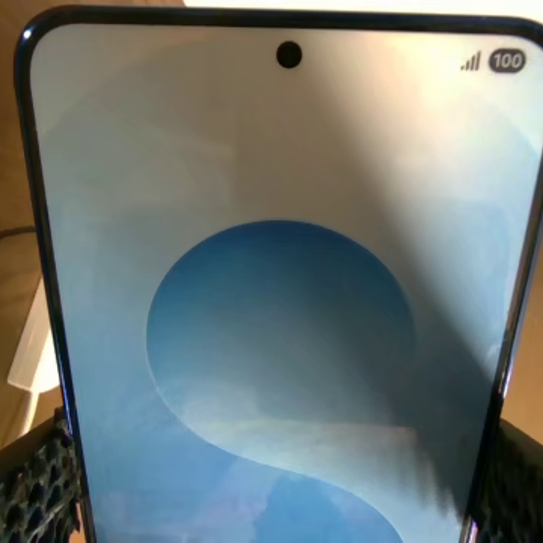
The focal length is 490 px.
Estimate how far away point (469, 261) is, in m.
0.075
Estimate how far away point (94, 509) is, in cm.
9.3
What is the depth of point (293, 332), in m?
0.080
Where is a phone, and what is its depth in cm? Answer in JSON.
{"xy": [293, 159], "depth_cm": 7.1}
